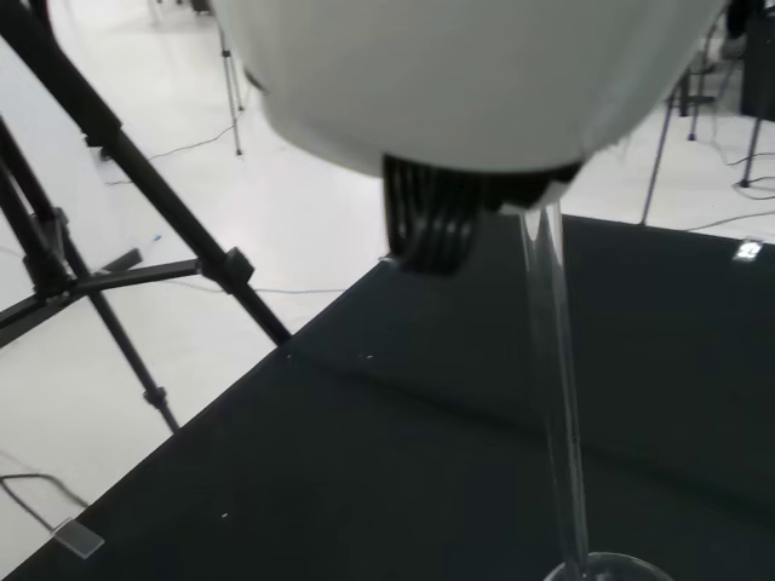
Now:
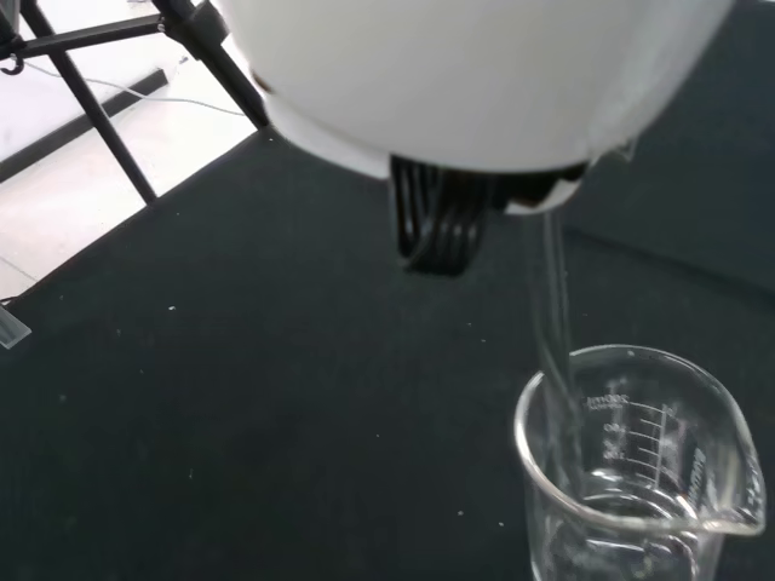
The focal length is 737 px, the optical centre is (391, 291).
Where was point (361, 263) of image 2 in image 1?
[380, 467]
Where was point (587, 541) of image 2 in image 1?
out of view
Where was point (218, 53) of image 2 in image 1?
[243, 289]
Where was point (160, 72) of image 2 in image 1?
[135, 251]
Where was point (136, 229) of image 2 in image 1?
[183, 442]
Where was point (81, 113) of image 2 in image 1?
hidden
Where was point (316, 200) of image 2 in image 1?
[335, 410]
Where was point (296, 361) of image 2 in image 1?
[337, 558]
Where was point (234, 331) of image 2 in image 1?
[281, 533]
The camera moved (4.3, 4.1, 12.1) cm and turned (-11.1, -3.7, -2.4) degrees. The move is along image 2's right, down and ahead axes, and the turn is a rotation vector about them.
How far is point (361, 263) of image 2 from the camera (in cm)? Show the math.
Same point in image 1: (380, 467)
Lens distortion: small
Without the rotation = (380, 467) rotated by (11.1, 3.7, 2.4) degrees = (423, 321)
Shift in x = 423 - 361 = 62 px
Pixels from centre = 423 - 391 = 32 px
Depth = (focal length · move right - pixels from centre · move ahead) / shift = (737 · 4.3 - 32 · 12.1) / 62 = (3169.1 - 387.2) / 62 = 2781.9 / 62 = 44.9 cm
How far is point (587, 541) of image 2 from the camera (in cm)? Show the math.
Same point in image 1: out of view, so can't triangulate
Estimated depth ≈ 21.8 cm
